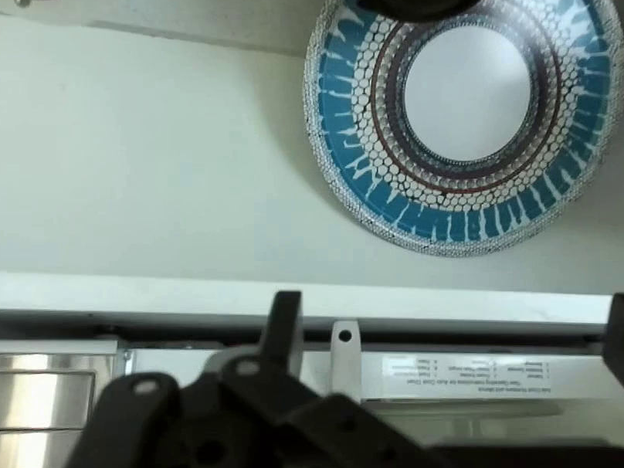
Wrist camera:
Prompt: Tell me the distance from the camera to the wall at (77, 157).
Response: about 70.3 centimetres

Prompt: In terms of depth, which comes first from the camera: the microwave at (401, 378) or the plate at (464, 104)?
Response: the microwave

Prompt: Say which is nearer to the lens: the surface at (540, 363) or the surface at (111, 19).
Response: the surface at (540, 363)

Prompt: Tell me the distance from the camera to the surface at (51, 139).
Response: about 70.2 centimetres

